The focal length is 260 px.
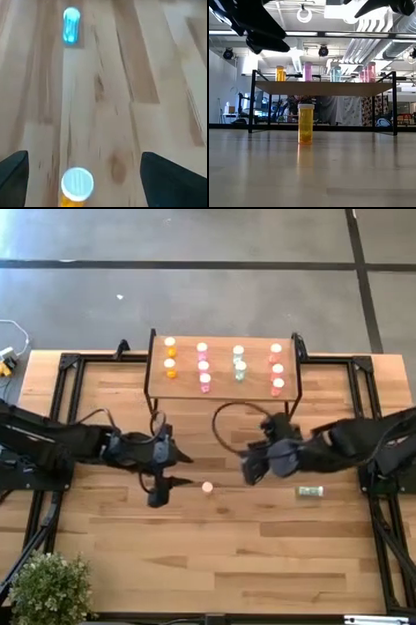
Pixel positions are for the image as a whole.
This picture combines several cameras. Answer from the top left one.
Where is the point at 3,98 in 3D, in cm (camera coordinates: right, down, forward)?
(-12.9, -0.8, 32.4)

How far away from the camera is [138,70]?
40.1cm

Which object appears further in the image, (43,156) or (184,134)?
(184,134)

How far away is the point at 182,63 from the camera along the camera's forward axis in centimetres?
42.9

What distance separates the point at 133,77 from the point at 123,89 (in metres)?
0.029

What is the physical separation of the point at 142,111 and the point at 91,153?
0.312 feet

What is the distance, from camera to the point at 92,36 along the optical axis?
43.6cm

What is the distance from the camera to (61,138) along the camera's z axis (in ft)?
0.994

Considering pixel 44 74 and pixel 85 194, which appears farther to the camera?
pixel 44 74

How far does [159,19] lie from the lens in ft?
1.641

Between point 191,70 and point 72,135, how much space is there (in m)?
0.221

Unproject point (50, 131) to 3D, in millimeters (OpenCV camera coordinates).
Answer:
(-63, 34, 306)

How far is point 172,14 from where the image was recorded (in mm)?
517

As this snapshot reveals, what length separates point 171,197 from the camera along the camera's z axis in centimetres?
8.5

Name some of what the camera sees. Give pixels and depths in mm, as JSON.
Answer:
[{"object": "bottle", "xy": [76, 192], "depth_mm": 207}]

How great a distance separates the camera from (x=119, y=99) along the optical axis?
1.175ft

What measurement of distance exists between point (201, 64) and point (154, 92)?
0.109 metres

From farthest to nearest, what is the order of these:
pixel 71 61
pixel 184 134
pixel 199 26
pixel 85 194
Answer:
pixel 199 26, pixel 71 61, pixel 184 134, pixel 85 194
